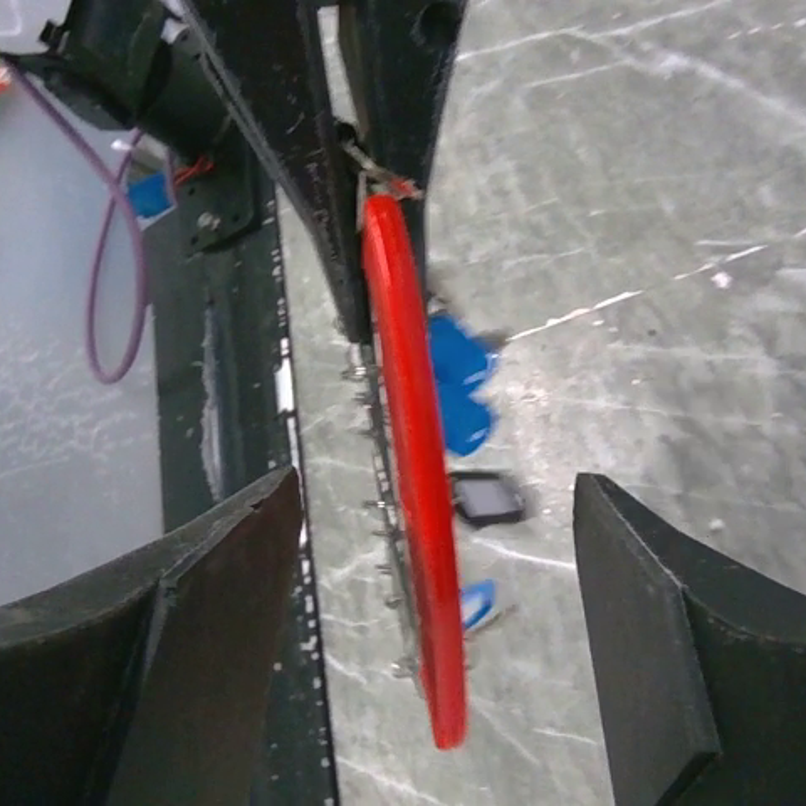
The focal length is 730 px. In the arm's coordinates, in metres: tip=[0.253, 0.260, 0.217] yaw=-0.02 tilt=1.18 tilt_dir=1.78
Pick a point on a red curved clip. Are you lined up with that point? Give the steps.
Red curved clip: at (400, 311)
Going straight down, the gripper lands at: (436, 491)
Offset right in the picture ≈ 0.008 m, ignoring height (the point only appears left of the landing spot because of the viewpoint)
Offset up in the picture ≈ 0.028 m
Picture right, in the arm's axes = (cos(yaw), sin(yaw)) = (cos(-0.02), sin(-0.02)) = (1.000, -0.020)
Picture up, in the arm's axes = (-sin(yaw), cos(yaw)) = (0.020, 1.000)
Move = offset right * picture right + offset up * picture up = 0.008 * (1.000, -0.020) + 0.028 * (0.020, 1.000) = (0.009, 0.028) m
New position = tip + move = (0.253, 0.260) + (0.009, 0.028) = (0.262, 0.288) m
Distance to move = sqrt(0.009^2 + 0.028^2) = 0.029 m
Lined up (within 0.02 m)? 0.029 >= 0.02, so no
